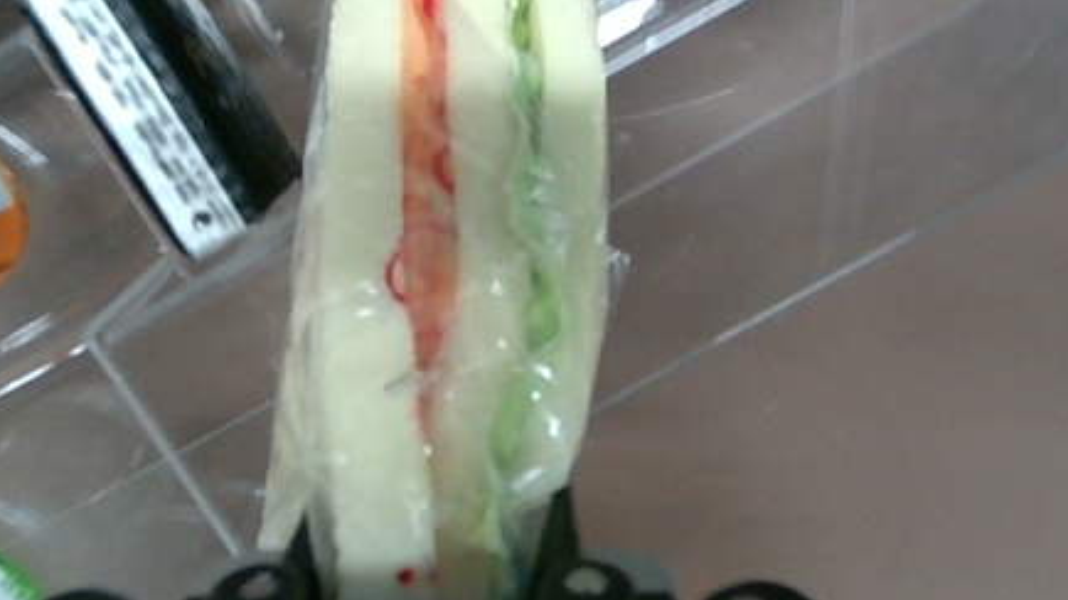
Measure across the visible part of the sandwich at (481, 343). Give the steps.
True size ≈ 4.2 cm
Edges: (291, 322), (597, 357)
Size in pixels = √((597 − 291)² + (357 − 322)²) = 308 px
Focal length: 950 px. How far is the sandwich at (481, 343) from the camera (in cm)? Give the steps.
Depth = focal length × true size ÷ size in pixels = 950 × 4.2 ÷ 308 = 13.0 cm
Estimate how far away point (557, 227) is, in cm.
13.5
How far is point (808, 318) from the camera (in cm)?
38.3
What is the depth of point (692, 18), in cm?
27.5
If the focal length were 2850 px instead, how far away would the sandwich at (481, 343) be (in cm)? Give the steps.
Depth = focal length × true size ÷ size in pixels = 2850 × 4.2 ÷ 308 = 38.9 cm
